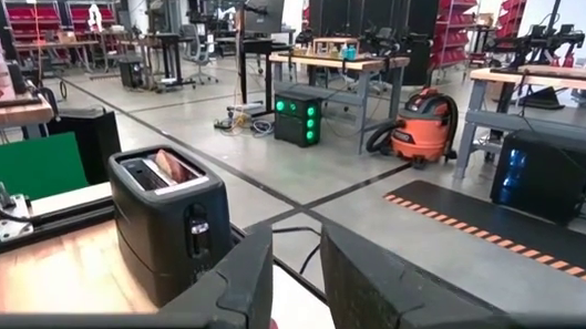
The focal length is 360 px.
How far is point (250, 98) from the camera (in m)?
4.996
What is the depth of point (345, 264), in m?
0.085
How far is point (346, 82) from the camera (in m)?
3.806
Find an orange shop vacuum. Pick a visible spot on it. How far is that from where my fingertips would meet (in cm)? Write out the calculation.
Where the fingertips would meet: at (295, 245), depth: about 10.9 cm
Orange shop vacuum: at (415, 137), depth: about 304.5 cm
Forward = object depth - fingertip depth = 304.5 - 10.9 = 293.6 cm
Right of the fingertips: about 131.1 cm
Down from the fingertips: about -40.9 cm
Distance = sqrt(forward^2 + right^2 + down^2) = sqrt(293.6^2 + 131.1^2 + (-40.9)^2) = 324.1 cm
